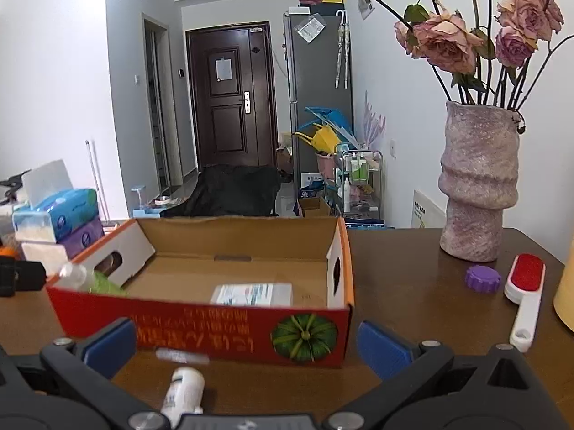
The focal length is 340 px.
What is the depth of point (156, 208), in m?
3.001
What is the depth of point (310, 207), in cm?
246.6
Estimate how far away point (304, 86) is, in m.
2.773
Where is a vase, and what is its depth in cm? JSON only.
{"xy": [476, 181], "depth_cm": 40.5}
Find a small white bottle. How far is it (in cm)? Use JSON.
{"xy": [184, 394], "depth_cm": 25.1}
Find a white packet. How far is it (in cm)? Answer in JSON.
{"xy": [253, 293], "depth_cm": 35.1}
